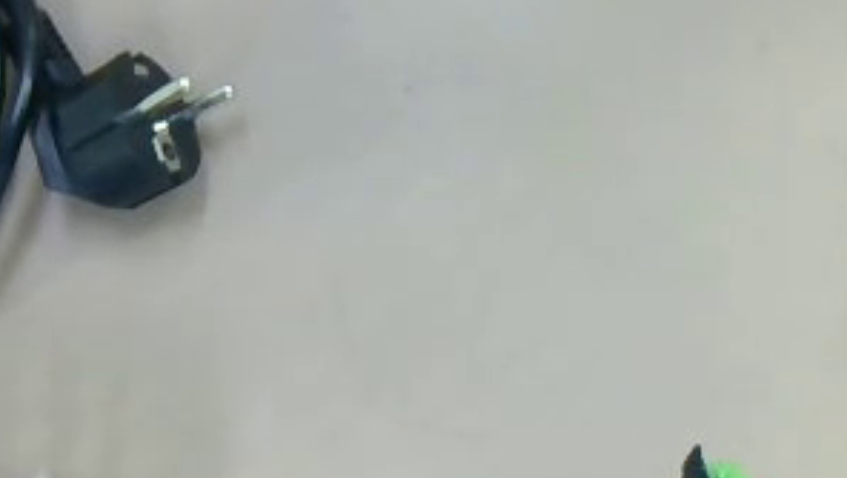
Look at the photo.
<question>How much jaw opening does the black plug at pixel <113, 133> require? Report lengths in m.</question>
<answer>around 0.043 metres</answer>
